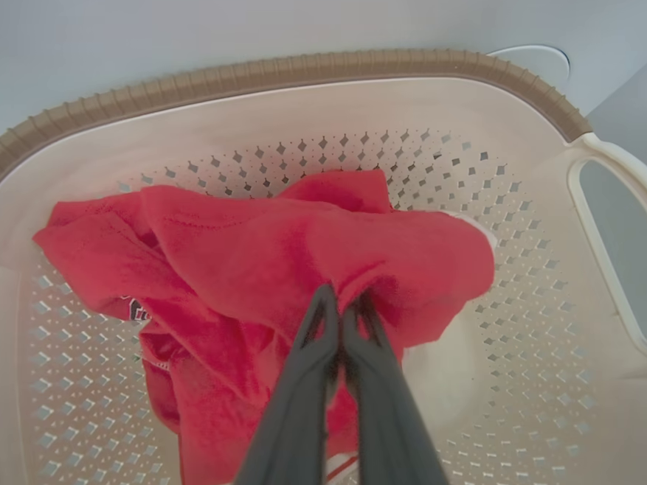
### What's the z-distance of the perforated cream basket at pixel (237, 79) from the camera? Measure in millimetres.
162 mm

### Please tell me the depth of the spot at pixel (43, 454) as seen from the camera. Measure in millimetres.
180 mm

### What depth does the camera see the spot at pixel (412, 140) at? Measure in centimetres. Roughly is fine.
20 cm

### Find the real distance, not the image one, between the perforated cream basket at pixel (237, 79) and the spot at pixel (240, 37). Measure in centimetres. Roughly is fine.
2 cm

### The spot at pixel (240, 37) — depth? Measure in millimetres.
144 mm

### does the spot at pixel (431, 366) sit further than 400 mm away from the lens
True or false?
False

